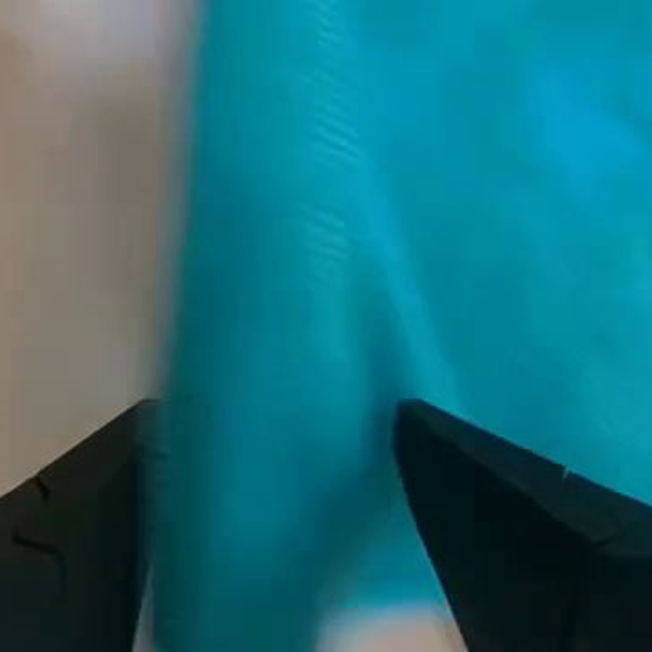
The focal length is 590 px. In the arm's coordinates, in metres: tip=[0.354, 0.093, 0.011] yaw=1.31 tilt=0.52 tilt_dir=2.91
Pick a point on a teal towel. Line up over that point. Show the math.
Teal towel: pixel (453, 243)
Going straight down, the gripper lands at: (294, 424)
Gap right in the image ≈ 0.036 m
Gap up in the image ≈ 0.040 m
Image right, in the arm's axes = (cos(yaw), sin(yaw)) = (cos(1.31), sin(1.31)) = (0.258, 0.966)
Image up, in the arm's axes = (-sin(yaw), cos(yaw)) = (-0.966, 0.258)
Move = gap right * image right + gap up * image up = 0.036 * (0.258, 0.966) + 0.040 * (-0.966, 0.258) = (-0.029, 0.045) m
New position = tip + move = (0.354, 0.093) + (-0.029, 0.045) = (0.325, 0.138) m
Length of the move = sqrt((-0.029)^2 + 0.045^2) = 0.054 m
Already lined up (within 0.02 m)? 0.054 >= 0.02, so no
